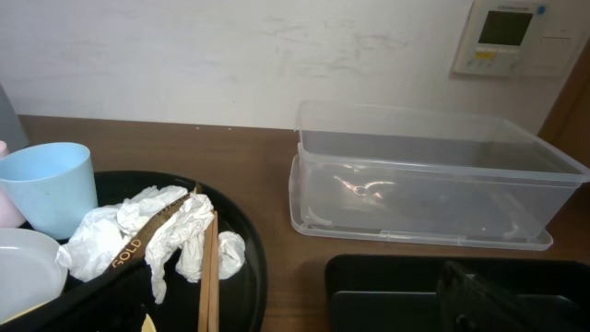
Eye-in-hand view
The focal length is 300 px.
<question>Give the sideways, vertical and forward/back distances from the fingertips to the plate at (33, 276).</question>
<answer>23.8 centimeters left, 13.4 centimeters down, 13.1 centimeters forward</answer>
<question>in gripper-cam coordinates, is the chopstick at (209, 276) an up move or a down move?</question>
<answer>Down</answer>
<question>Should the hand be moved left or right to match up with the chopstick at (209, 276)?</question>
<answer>Left</answer>
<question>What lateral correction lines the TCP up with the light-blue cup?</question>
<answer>23.9 centimeters left</answer>
